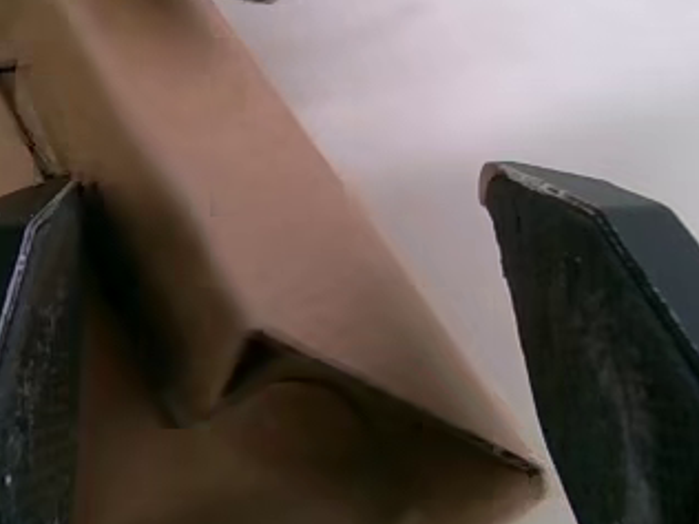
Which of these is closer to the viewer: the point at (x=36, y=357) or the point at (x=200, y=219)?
The point at (x=36, y=357).
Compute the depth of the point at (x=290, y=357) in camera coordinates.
Roughly 0.090 m.
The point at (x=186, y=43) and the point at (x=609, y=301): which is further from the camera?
The point at (x=186, y=43).
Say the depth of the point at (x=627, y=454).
Roughly 0.076 m.
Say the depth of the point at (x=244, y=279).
Roughly 0.089 m.
